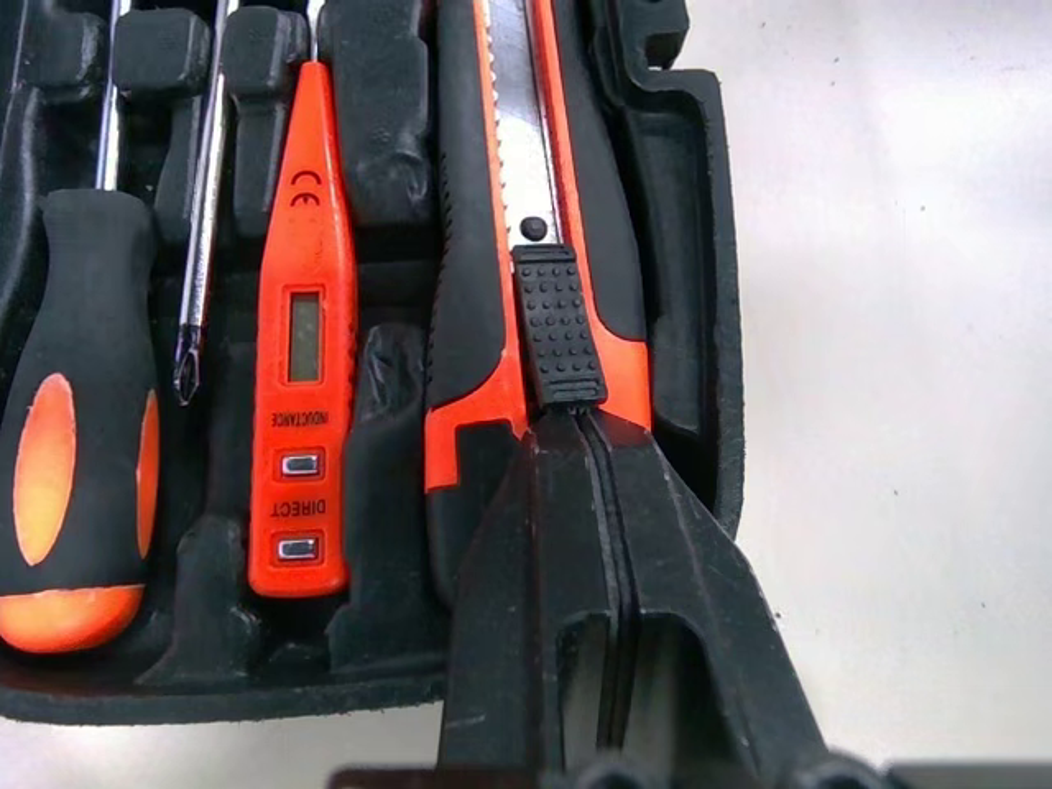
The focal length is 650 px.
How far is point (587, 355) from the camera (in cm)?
10.6
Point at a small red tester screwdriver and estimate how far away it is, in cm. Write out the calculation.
Pixel: (308, 288)
Edge pixels: (258, 297), (355, 300)
Size in pixels = √((355 − 258)² + (300 − 297)²) = 97 px
Real size ≈ 1.7 cm
Depth = focal length × real size / size in pixels = 650 × 1.7 / 97 = 11.4 cm
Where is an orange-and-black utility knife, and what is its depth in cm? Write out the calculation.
Pixel: (538, 303)
Edge pixels: (436, 300), (641, 300)
Size in pixels = 641 − 436 = 205 px
Real size ≈ 3.5 cm
Depth = focal length × real size / size in pixels = 650 × 3.5 / 205 = 11.1 cm
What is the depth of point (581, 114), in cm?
12.0
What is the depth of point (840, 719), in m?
0.11
